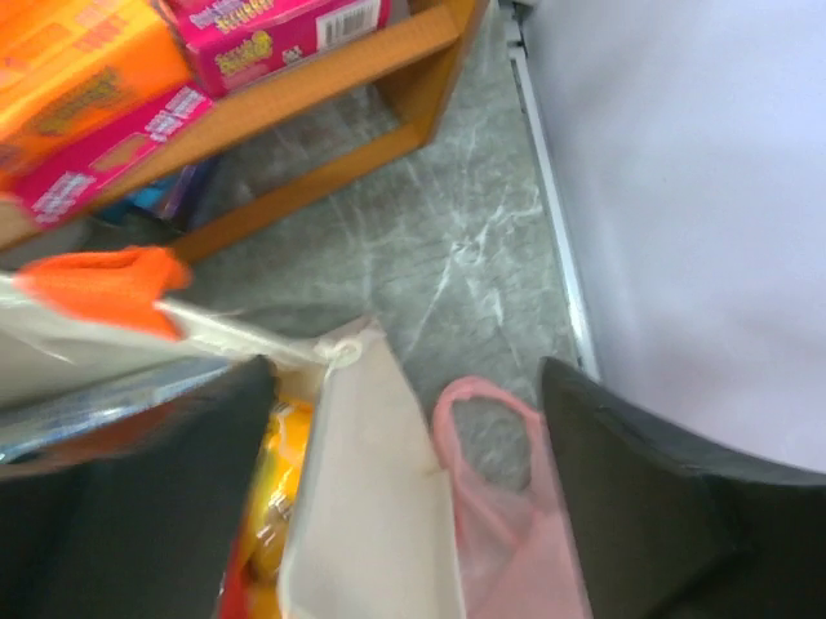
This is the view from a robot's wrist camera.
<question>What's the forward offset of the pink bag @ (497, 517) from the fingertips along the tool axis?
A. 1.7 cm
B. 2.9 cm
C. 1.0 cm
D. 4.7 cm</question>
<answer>D</answer>
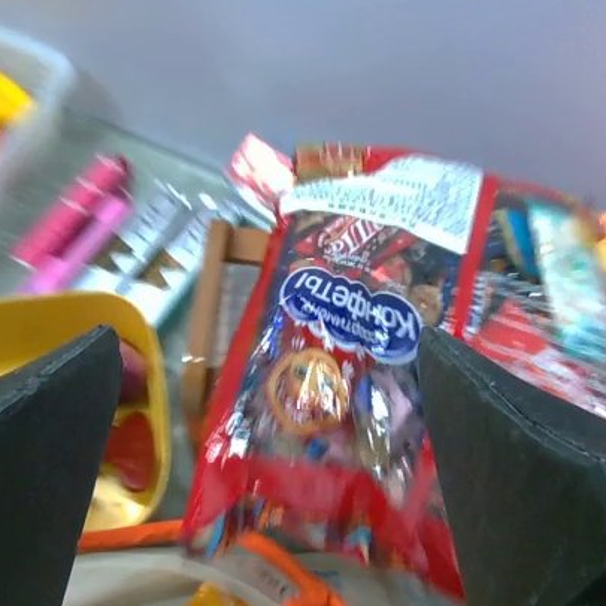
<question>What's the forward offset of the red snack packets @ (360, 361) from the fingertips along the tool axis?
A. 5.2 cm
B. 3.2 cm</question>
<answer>A</answer>
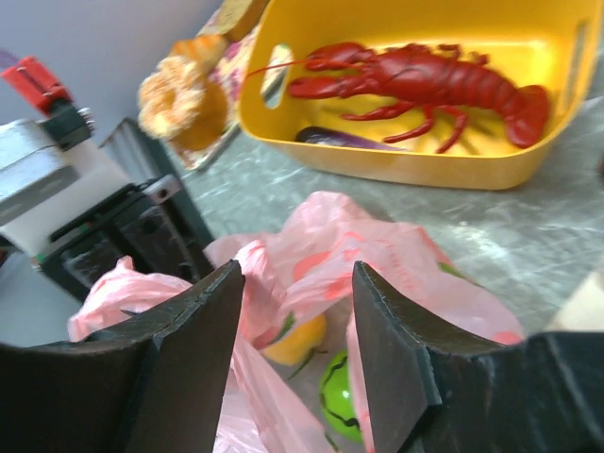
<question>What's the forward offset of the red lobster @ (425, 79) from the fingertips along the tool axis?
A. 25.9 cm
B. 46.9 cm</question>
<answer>A</answer>
